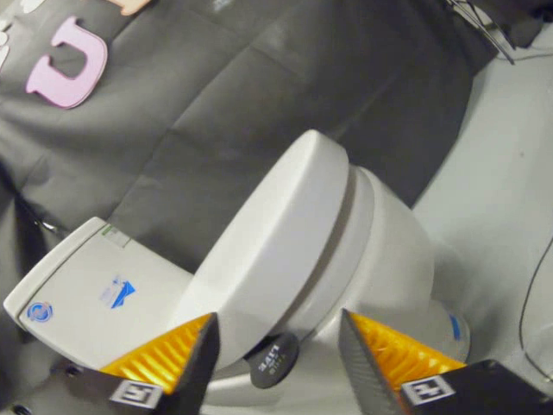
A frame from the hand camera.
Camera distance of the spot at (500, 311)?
346 millimetres
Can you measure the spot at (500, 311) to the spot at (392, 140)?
549 millimetres
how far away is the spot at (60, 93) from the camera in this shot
612 millimetres
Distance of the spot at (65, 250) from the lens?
430 millimetres
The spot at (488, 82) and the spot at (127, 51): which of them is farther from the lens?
the spot at (488, 82)
